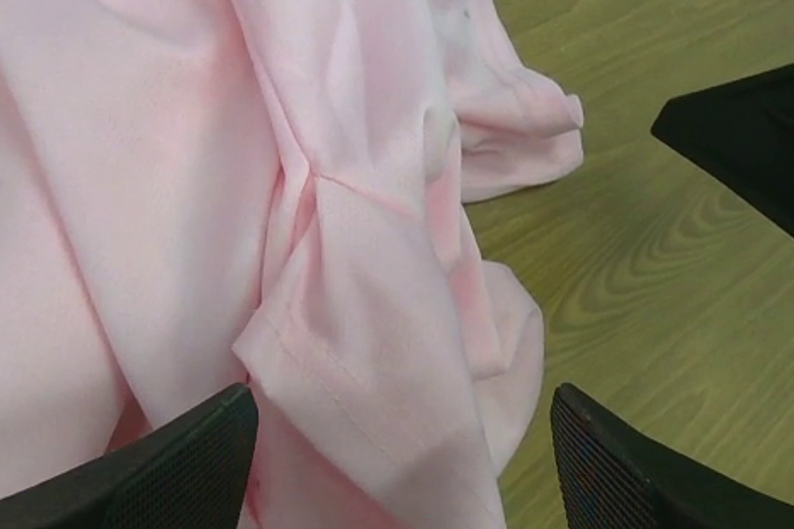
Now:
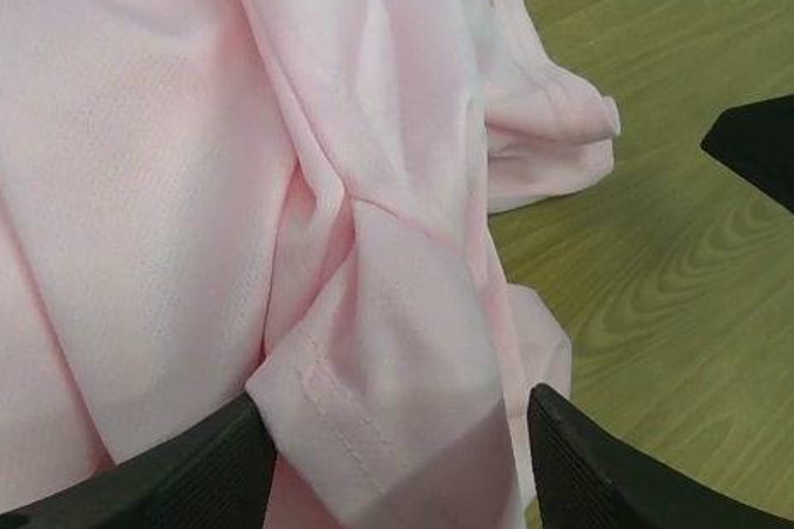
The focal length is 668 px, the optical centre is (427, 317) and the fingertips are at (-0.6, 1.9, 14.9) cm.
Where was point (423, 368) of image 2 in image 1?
[389, 323]
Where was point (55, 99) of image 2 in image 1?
[83, 96]
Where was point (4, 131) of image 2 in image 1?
[42, 123]
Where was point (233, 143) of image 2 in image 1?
[234, 133]
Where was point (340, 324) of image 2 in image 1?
[309, 285]
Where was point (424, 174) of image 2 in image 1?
[385, 157]
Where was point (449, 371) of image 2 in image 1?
[413, 326]
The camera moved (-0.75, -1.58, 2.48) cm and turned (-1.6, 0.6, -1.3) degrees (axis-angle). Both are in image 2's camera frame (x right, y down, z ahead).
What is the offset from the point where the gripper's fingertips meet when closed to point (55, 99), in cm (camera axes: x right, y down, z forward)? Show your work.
Match in image 1: (83, 96)
Lens distortion: small
With the camera's turn undone = (83, 96) rotated by (1.6, -0.6, 1.3) degrees = (76, 66)
Disparity in y = 66 - 99 = -33 px
Pixels from centre = 66 - 317 = -251 px
Depth = (focal length * move down - pixels from centre * move ahead) / disparity = (668 * (-1.58) - (-251) * 2.48) / (-33) = (-1055.44 - (-622.48)) / (-33) = -432.96 / (-33) = 13.1 cm
Right of the camera = (x - centre x) * depth / focal length = (55 - 427) * 13.1 / 668 = -7.3 cm
Down from the camera = (y - centre y) * depth / focal length = (99 - 317) * 13.1 / 668 = -4.3 cm
Offset = (right, down, depth) - fingertips = (-7.3, -4.3, 13.1) - (-0.6, 1.9, 14.9) = (-6.7, -6.2, -1.8) cm
If I closed now, would that point be between the fingertips? no
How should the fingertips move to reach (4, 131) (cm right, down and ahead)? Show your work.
Match in image 1: (42, 123)
Lens distortion: small
With the camera's turn undone = (42, 123) rotated by (1.6, -0.6, 1.3) degrees = (34, 92)
Disparity in y = 92 - 131 = -39 px
Pixels from centre = 92 - 317 = -225 px
Depth = (focal length * move down - pixels from centre * move ahead) / disparity = (668 * (-1.58) - (-225) * 2.48) / (-39) = (-1055.44 - (-558)) / (-39) = -497.44 / (-39) = 12.8 cm
Right of the camera = (x - centre x) * depth / focal length = (4 - 427) * 12.8 / 668 = -8.1 cm
Down from the camera = (y - centre y) * depth / focal length = (131 - 317) * 12.8 / 668 = -3.6 cm
Offset = (right, down, depth) - fingertips = (-8.1, -3.6, 12.8) - (-0.6, 1.9, 14.9) = (-7.5, -5.5, -2.1) cm
If I closed now, would that point be between the fingertips? no
